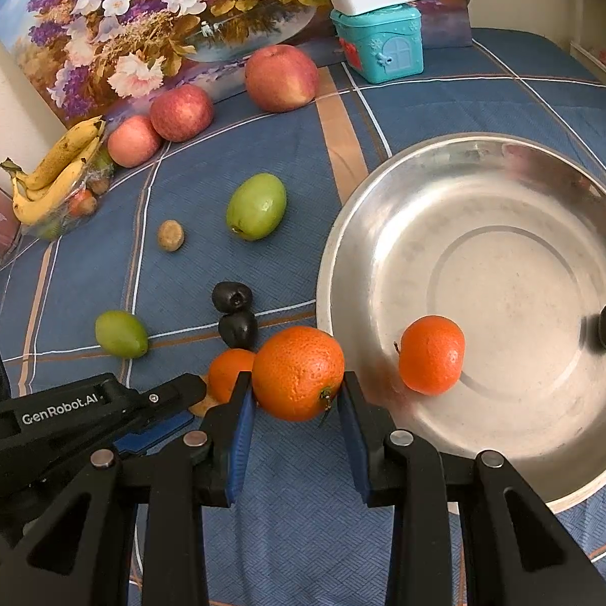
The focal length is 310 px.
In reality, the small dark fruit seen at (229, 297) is 26 millimeters wide.
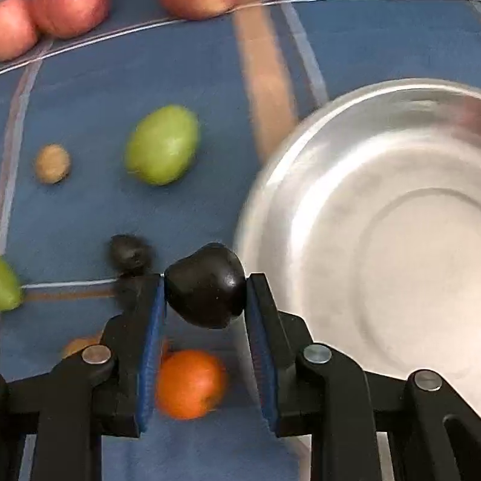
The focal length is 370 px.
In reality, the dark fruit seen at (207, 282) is 26 millimeters wide.
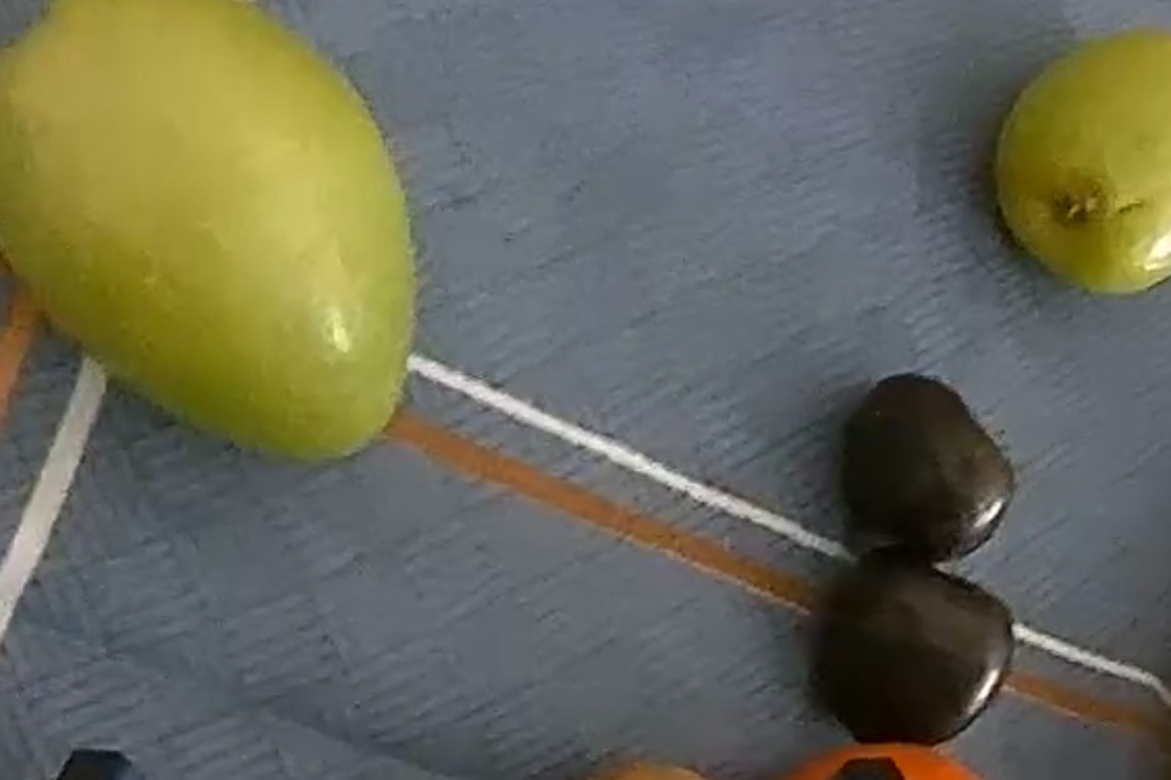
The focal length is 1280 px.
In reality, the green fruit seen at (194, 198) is 48 millimeters wide.
